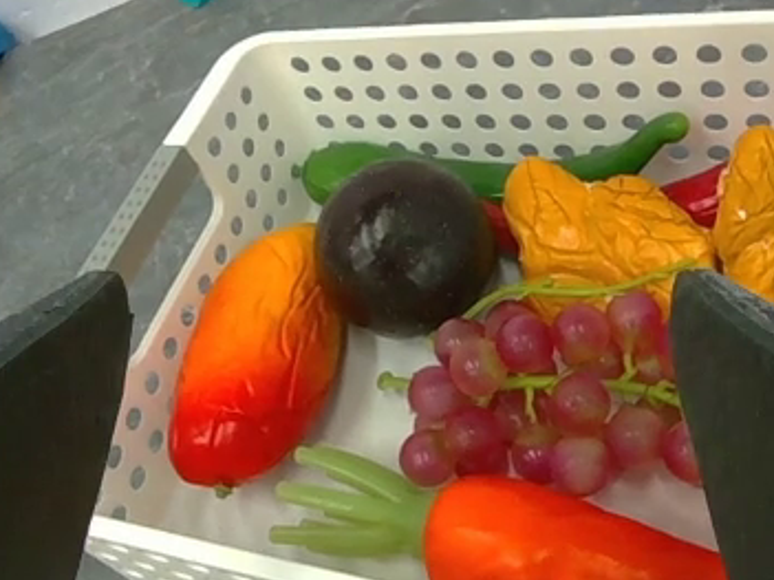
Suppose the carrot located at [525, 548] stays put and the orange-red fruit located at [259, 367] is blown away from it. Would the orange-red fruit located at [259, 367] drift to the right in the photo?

No.

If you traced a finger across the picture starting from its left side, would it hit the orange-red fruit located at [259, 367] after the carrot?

No.

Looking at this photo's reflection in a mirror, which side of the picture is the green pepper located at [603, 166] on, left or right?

Left.

